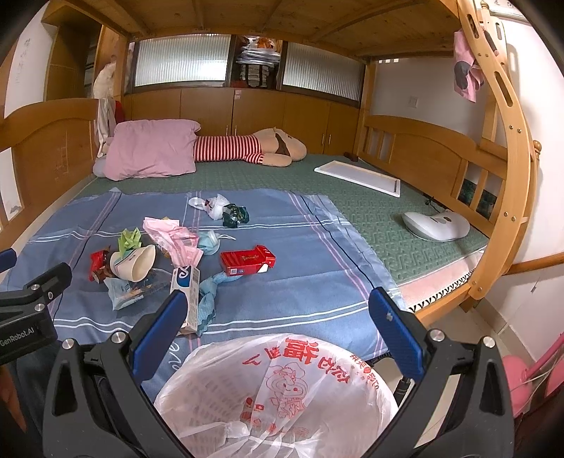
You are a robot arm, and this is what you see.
How far is the spot at column 292, row 132 located from the green mat at pixel column 370, row 211? Use centimetres. Answer in a sentence.
=> The distance separating the spot at column 292, row 132 and the green mat at pixel column 370, row 211 is roughly 105.1 cm.
Give a pixel on a white plastic bag, and its distance along the optical axis in centimetres.
=> column 278, row 391, 27.4 cm
Distance, the spot at column 192, row 63 to the spot at column 247, row 172? Use centimetres. Answer in a sentence.
=> The Euclidean distance from the spot at column 192, row 63 to the spot at column 247, row 172 measures 104.6 cm.
